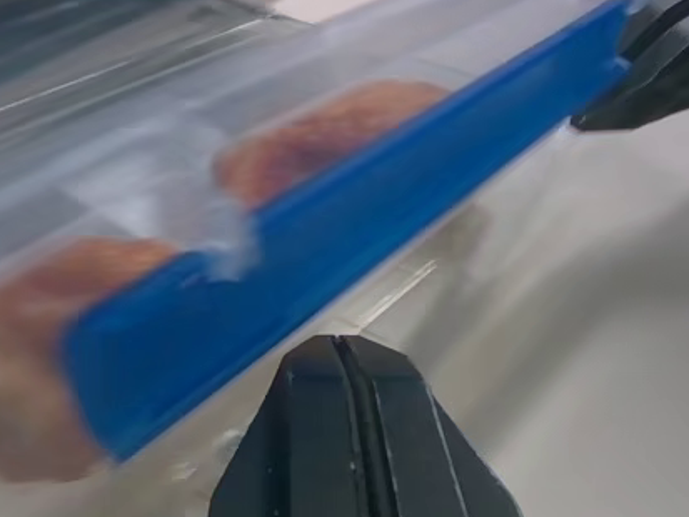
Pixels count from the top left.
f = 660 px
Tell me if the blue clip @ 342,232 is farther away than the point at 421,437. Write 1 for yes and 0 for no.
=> 1
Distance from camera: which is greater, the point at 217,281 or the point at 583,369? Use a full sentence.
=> Comparing the point at 217,281 with the point at 583,369, the object at greater depth is the point at 583,369.
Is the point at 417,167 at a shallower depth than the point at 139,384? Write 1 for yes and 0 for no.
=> 0
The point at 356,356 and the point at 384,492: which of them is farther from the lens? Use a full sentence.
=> Measured from the camera, the farther of the point at 356,356 and the point at 384,492 is the point at 356,356.
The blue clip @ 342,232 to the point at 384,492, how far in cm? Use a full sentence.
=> distance from the blue clip @ 342,232 to the point at 384,492 is roughly 5.4 centimeters
